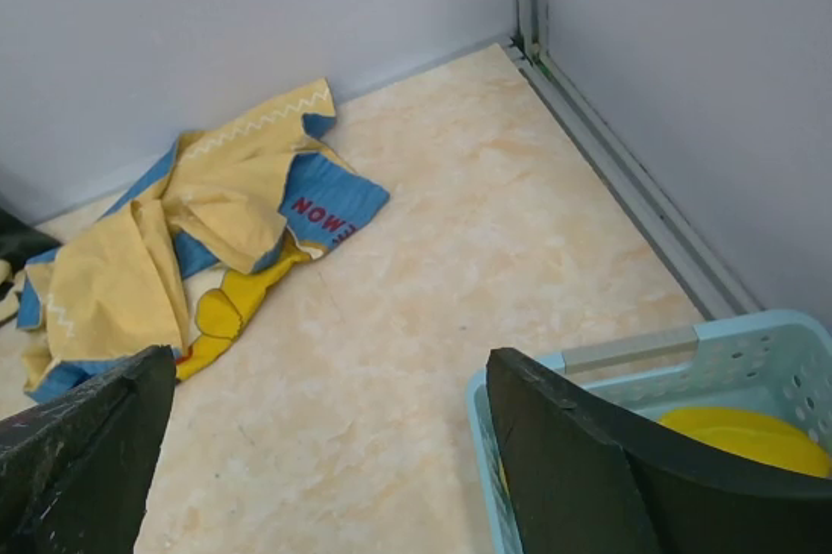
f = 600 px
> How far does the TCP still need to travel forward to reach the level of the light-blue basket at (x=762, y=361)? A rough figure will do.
12cm.
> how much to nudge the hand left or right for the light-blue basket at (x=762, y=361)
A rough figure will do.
Right by 27cm.
